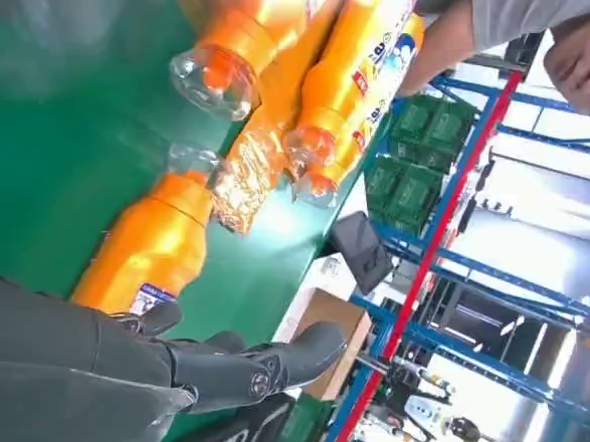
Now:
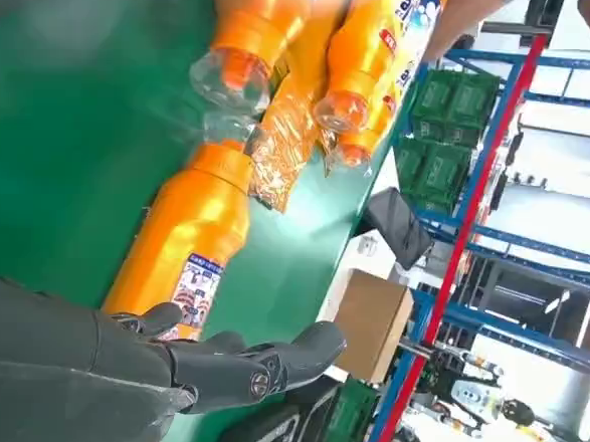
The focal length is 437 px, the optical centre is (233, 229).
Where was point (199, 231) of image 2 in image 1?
[152, 262]
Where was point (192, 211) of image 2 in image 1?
[148, 241]
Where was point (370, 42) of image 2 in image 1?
[342, 82]
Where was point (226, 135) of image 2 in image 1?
[191, 166]
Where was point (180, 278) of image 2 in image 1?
[131, 305]
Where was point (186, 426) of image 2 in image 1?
hidden
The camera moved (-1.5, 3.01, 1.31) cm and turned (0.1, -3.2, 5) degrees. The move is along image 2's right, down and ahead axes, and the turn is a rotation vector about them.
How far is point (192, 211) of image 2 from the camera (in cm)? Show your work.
In image 1: (148, 241)
Lens distortion: small
With the camera's turn undone = (148, 241) rotated by (-0.1, 3.2, -5) degrees = (174, 248)
Parallax in y = 248 - 211 = 37 px
Pixels from centre = 248 - 229 = 19 px
Depth = (focal length · move down - pixels from centre · move ahead) / parallax = (437 · 3.01 - 19 · 1.31) / 37 = (1315.37 - 24.89) / 37 = 1290.48 / 37 = 34.9 cm
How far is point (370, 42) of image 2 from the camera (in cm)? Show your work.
In image 1: (342, 82)
Lens distortion: small
With the camera's turn undone = (342, 82) rotated by (-0.1, 3.2, -5) degrees = (355, 71)
Parallax in y = 71 - 42 = 29 px
Pixels from centre = 71 - 229 = -158 px
Depth = (focal length · move down - pixels from centre · move ahead) / parallax = (437 · 3.01 - (-158) · 1.31) / 29 = (1315.37 - (-206.98)) / 29 = 1522.35 / 29 = 52.5 cm
